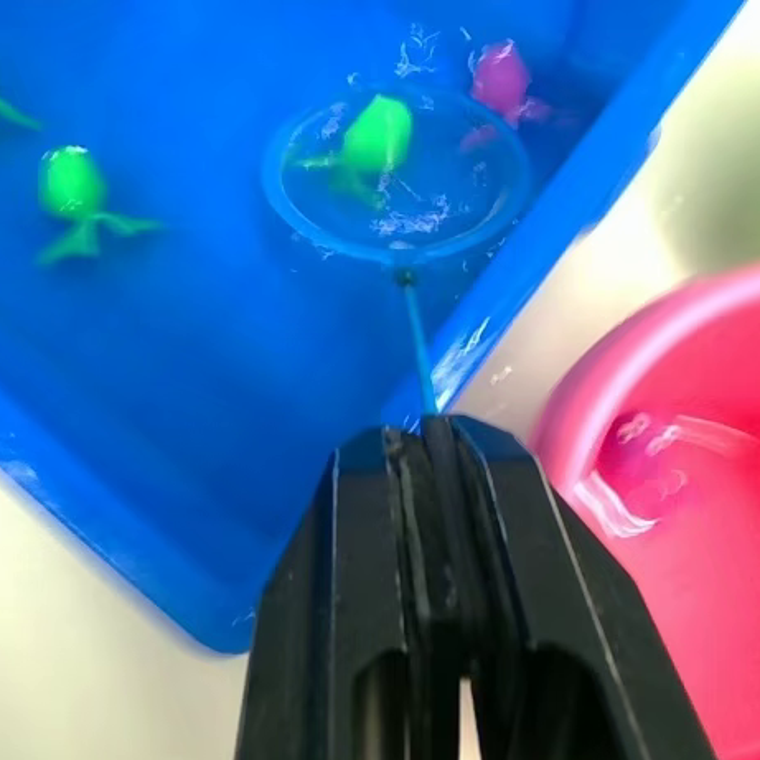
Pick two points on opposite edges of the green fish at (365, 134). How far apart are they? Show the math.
True size ≈ 3.0 cm
Edges: (338, 188), (384, 97)
Apparent size = √((384 − 338)² + (188 − 97)²) = 102 px
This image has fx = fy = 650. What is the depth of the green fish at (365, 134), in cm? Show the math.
Distance = focal length × true size ÷ apparent size = 650 × 3.0 ÷ 102 = 19.1 cm
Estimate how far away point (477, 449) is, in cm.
7.5
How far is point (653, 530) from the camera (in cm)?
18.2
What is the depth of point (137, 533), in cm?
11.1
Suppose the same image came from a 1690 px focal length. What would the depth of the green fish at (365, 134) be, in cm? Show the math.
Distance = focal length × true size ÷ apparent size = 1690 × 3.0 ÷ 102 = 49.7 cm
